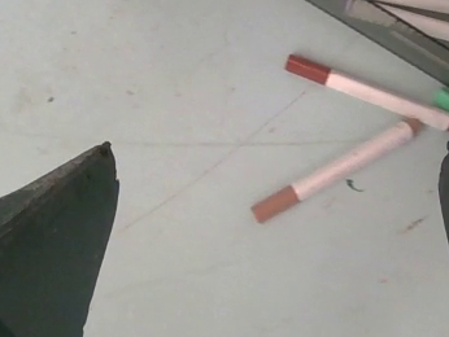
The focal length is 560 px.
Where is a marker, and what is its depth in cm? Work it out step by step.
Location: (402, 132)
Edge pixels: (254, 216), (419, 123)
Apparent size = sqrt((419 - 254)**2 + (216 - 123)**2) = 189 px
True size ~ 12.5 cm
Distance from the camera = focal length * true size / apparent size = 560 * 12.5 / 189 = 37.0 cm
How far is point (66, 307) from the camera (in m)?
0.11
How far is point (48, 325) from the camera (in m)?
0.10
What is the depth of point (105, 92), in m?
0.38
